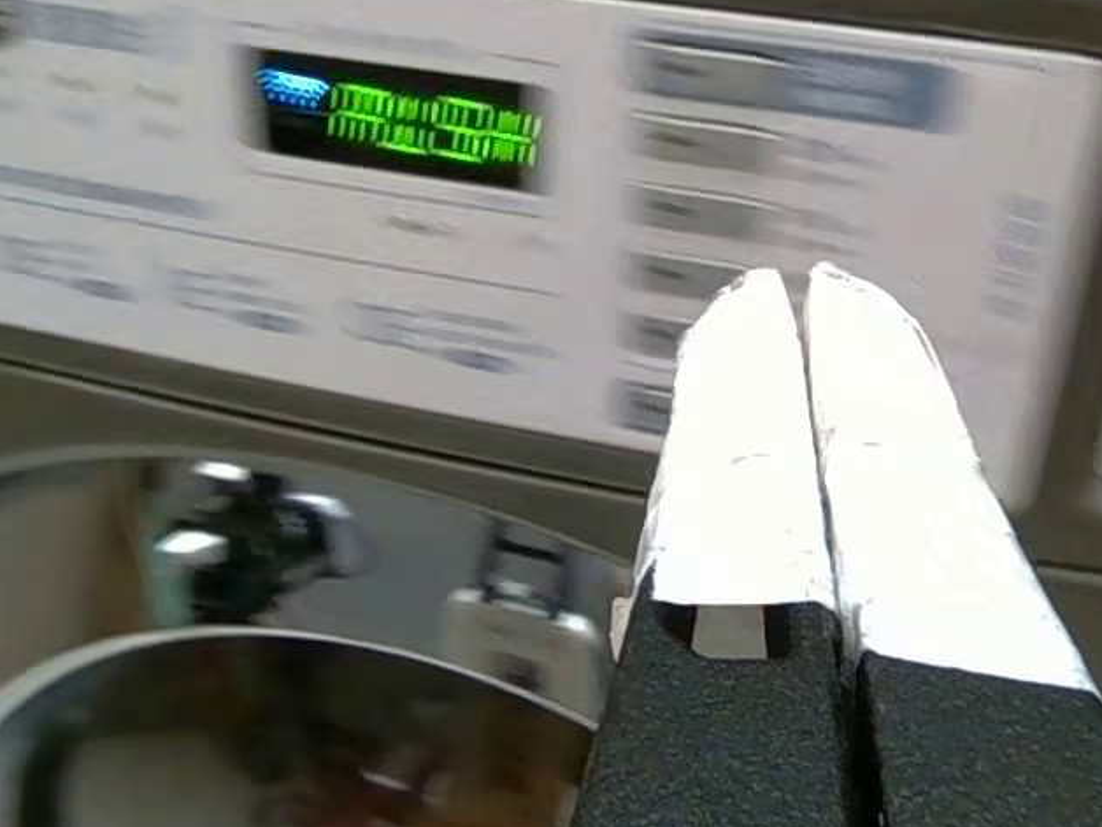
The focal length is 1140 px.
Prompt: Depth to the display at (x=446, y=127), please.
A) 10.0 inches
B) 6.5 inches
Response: A

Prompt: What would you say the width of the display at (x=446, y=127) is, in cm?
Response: 2.3 centimeters

